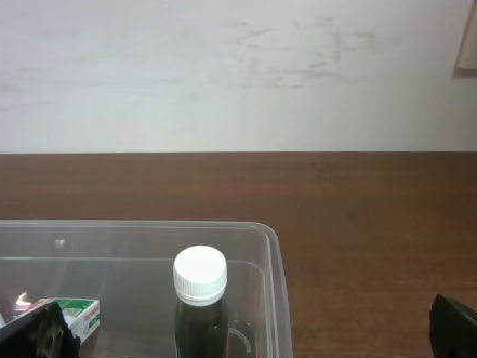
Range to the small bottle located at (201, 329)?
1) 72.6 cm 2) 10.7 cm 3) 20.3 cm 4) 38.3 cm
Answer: 3
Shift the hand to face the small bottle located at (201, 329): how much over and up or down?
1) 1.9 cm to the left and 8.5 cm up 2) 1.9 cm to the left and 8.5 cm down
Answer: 2
